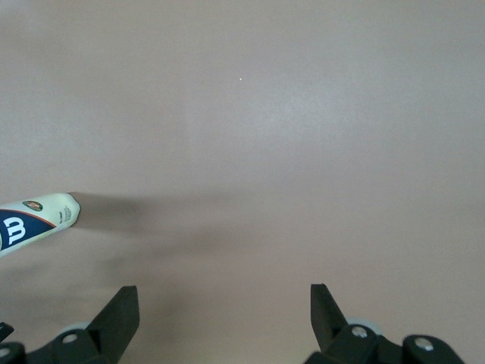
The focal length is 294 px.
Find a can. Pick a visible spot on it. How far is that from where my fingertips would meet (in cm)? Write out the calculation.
Where the fingertips would meet: at (224, 290), depth ≈ 16.4 cm
Can: at (34, 216), depth ≈ 46.2 cm
Forward = object depth - fingertip depth = 46.2 - 16.4 = 29.8 cm
Right of the fingertips ≈ -32.3 cm
Down from the fingertips ≈ -0.7 cm
Straight-line distance = √(forward² + right² + down²) = √(29.8² + (-32.3)² + (-0.7)²) = 44.0 cm
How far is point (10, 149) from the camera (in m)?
0.584
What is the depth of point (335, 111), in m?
0.574
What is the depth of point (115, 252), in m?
0.606
